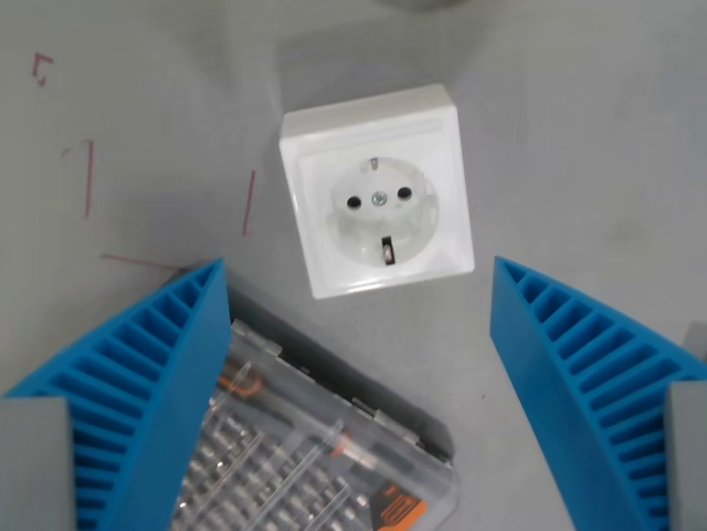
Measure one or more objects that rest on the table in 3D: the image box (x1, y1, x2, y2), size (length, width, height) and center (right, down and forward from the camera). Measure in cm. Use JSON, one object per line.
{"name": "white power socket", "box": [281, 85, 474, 299], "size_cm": [6.2, 6.0, 5.1], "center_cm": [0.9, -3.1, 25.5]}

